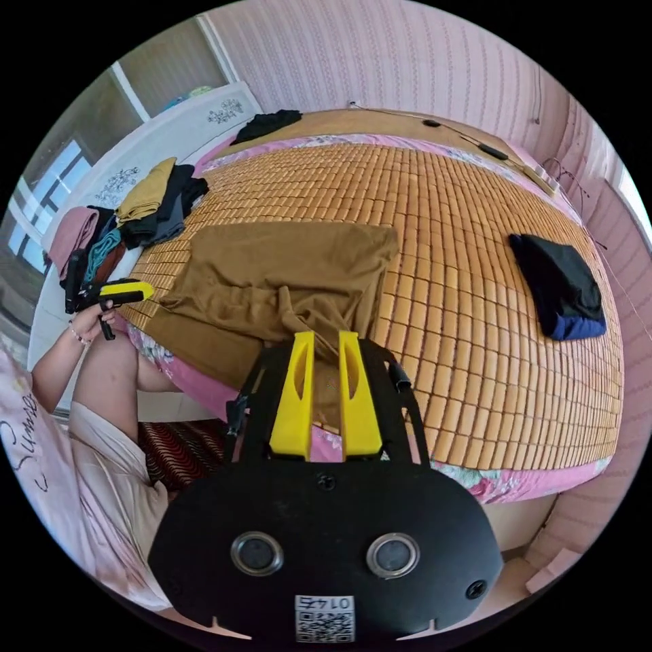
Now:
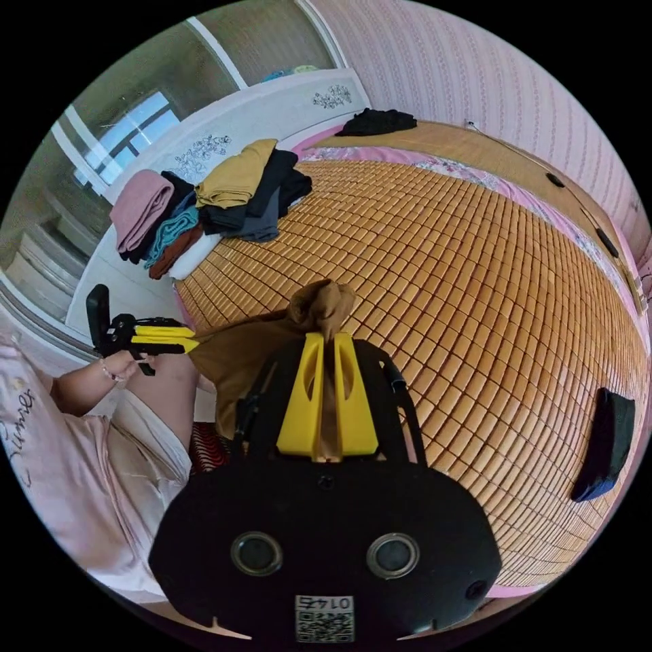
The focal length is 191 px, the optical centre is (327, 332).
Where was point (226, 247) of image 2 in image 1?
[146, 255]
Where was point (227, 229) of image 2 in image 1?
[145, 236]
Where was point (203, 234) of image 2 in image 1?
[126, 250]
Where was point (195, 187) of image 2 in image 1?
[115, 210]
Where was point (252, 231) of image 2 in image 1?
[165, 233]
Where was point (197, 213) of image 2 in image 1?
[119, 232]
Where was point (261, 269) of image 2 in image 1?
[174, 255]
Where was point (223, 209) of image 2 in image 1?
[139, 220]
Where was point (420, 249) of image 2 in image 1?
[290, 195]
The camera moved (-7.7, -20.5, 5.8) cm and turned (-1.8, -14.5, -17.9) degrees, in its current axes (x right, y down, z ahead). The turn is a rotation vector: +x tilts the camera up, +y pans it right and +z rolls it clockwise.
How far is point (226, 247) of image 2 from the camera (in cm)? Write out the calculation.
In image 1: (146, 255)
Lens distortion: too large to triangulate
Depth by eye ≈ 61.3 cm
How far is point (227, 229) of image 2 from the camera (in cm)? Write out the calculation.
In image 1: (145, 236)
Lens distortion: too large to triangulate
Depth by eye ≈ 53.9 cm
